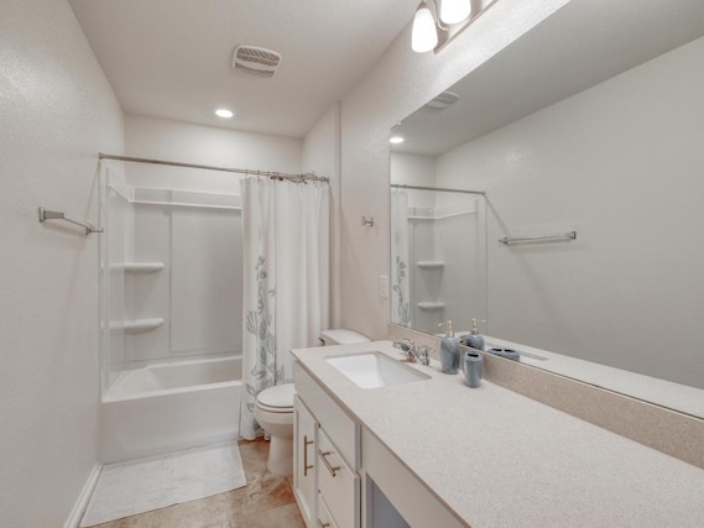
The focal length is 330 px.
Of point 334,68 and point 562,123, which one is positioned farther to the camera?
point 334,68

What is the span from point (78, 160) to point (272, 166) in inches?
69.3

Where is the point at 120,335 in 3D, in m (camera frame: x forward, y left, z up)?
(2.57, 1.86, -0.58)

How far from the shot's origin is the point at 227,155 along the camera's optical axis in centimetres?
310

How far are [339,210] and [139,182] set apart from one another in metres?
1.84

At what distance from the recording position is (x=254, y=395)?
235 cm

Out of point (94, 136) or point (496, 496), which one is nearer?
point (496, 496)

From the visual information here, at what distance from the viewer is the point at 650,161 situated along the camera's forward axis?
854 millimetres

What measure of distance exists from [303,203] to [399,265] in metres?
1.07

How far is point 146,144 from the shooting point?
2.82 m

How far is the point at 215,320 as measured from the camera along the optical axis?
123 inches

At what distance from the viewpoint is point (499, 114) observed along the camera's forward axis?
4.25 feet

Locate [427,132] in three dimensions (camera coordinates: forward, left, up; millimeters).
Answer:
(1636, -371, 651)

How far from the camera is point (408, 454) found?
2.53 ft

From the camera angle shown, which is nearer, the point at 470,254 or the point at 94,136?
the point at 470,254

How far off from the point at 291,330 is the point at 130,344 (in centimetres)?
149

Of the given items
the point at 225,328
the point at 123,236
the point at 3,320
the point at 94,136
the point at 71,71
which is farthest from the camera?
the point at 225,328

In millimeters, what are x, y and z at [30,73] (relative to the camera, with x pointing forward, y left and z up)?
(1201, 1220, 721)

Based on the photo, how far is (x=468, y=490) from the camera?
2.13 feet

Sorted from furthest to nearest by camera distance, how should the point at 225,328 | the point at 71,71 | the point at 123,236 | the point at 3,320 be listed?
the point at 225,328, the point at 123,236, the point at 71,71, the point at 3,320

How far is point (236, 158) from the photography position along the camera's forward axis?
3.14 meters

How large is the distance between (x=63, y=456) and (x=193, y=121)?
8.64 feet

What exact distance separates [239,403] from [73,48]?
2.32m
